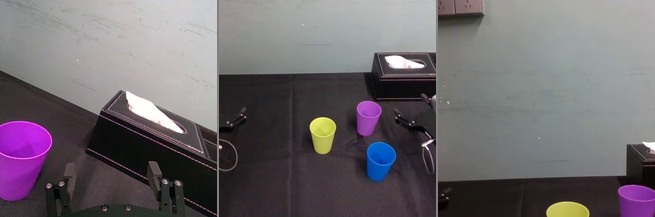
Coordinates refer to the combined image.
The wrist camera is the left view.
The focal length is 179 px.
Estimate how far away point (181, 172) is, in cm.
27.5
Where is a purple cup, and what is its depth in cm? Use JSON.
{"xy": [19, 158], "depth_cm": 17.0}
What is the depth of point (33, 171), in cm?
19.2
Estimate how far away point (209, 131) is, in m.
0.387
